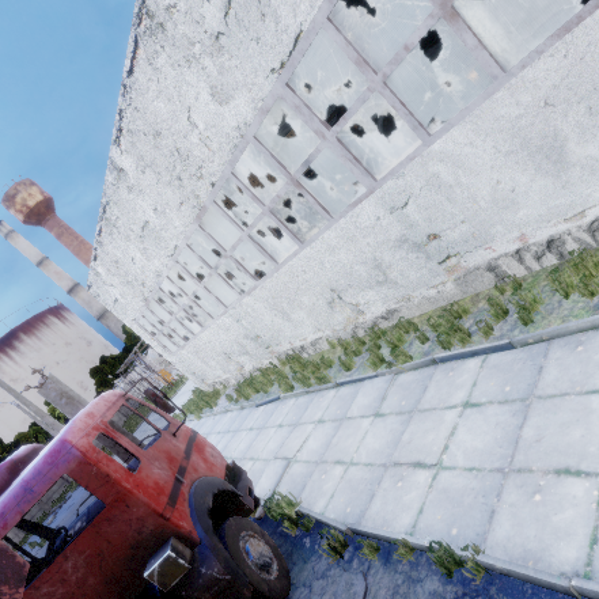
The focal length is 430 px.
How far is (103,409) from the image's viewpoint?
225 inches

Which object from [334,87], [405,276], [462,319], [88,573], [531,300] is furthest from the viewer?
[334,87]

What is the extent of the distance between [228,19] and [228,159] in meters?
2.71

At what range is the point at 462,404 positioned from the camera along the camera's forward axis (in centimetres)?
612

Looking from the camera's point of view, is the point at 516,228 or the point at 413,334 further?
the point at 413,334

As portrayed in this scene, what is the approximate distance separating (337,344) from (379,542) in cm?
627

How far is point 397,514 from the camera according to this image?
5428 mm

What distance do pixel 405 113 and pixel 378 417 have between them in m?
4.95

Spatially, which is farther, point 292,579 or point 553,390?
point 292,579

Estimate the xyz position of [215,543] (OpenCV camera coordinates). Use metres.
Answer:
(-1.02, 2.96, 5.06)

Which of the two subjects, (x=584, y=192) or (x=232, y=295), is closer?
(x=584, y=192)

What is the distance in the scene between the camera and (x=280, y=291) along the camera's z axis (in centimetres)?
1190

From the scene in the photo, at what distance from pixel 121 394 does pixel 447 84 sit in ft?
38.4

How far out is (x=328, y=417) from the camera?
9.16m

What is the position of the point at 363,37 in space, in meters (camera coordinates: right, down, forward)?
(3.45, -14.18, 24.63)

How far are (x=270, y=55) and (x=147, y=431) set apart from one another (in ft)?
94.2

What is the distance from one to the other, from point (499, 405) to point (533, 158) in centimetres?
341

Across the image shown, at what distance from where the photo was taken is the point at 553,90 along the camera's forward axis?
5511mm

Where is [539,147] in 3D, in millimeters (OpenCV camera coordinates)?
(3214, -2014, 6021)

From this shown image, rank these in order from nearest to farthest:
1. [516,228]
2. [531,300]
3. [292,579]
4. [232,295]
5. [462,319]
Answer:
1. [292,579]
2. [531,300]
3. [516,228]
4. [462,319]
5. [232,295]

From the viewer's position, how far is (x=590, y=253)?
6041mm

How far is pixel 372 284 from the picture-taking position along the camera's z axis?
9.69 metres

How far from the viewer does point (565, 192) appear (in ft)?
20.4
